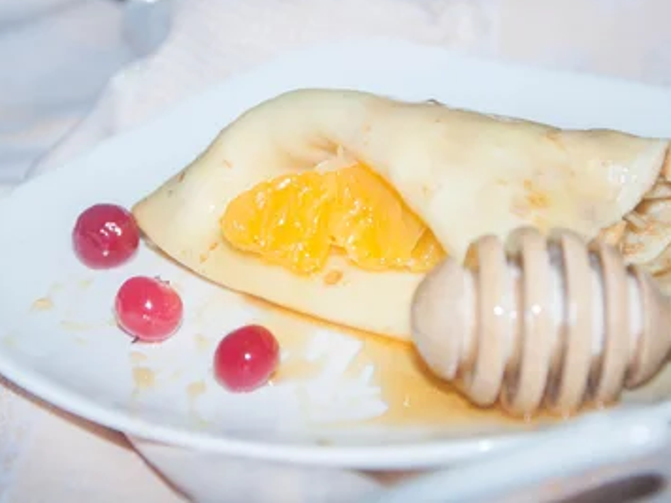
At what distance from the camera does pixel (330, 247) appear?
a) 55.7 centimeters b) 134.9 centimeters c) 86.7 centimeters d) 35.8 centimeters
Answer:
d
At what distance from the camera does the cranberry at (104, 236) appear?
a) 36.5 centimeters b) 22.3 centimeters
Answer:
a
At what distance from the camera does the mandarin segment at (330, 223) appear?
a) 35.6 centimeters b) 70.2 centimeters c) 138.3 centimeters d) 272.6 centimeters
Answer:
a
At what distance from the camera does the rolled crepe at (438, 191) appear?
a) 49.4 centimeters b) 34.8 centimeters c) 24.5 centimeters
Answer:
b
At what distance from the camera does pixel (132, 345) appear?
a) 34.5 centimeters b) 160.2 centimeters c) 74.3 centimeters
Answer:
a
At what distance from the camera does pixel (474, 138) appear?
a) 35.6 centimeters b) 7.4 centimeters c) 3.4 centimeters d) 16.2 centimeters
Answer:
a
